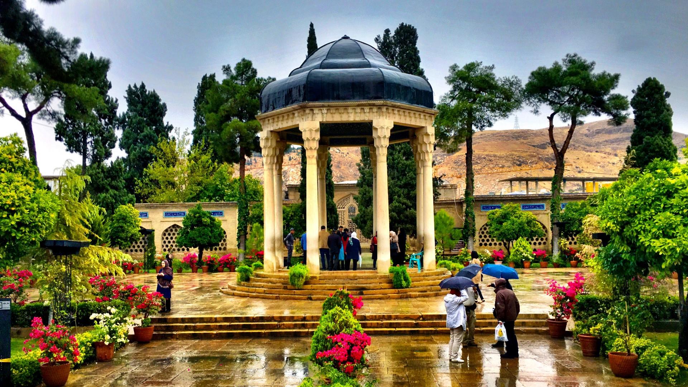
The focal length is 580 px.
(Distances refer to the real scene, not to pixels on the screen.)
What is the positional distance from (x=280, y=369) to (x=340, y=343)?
6.58 ft

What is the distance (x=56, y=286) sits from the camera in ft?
38.5

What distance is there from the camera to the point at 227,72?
1352 inches

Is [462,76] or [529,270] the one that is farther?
[462,76]

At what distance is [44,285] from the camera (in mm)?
12609

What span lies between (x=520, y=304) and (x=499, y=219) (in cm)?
1603

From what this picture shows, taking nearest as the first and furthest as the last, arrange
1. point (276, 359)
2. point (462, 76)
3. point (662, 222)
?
point (662, 222), point (276, 359), point (462, 76)

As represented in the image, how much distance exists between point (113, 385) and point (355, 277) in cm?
871

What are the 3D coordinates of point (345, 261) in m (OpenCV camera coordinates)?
(0.05, 2.23, 18.94)

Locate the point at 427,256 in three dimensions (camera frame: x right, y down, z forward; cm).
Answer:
(259, 193, 1789)

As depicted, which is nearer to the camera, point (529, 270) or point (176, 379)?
point (176, 379)

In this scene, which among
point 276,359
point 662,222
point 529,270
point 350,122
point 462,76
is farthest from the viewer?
point 462,76

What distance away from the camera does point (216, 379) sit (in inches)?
349

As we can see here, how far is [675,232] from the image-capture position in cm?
834

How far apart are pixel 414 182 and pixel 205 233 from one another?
11.2m

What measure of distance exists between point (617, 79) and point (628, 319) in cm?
2539

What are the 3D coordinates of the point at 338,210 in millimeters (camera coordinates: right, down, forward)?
(-368, 1129, 38375)

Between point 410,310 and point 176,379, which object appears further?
point 410,310

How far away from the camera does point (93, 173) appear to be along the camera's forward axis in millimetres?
30891

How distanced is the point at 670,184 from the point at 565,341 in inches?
168

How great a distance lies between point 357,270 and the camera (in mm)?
17641

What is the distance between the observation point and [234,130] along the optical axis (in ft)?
105

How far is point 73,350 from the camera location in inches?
366
